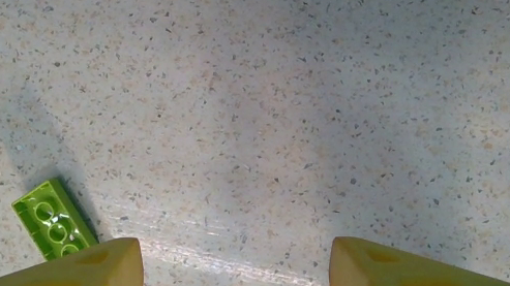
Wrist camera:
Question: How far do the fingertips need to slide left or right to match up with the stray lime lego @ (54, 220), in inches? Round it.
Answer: Left by 5 in.

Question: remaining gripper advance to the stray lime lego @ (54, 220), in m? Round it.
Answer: Roughly 0.13 m.

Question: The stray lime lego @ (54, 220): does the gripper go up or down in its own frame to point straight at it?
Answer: Down.

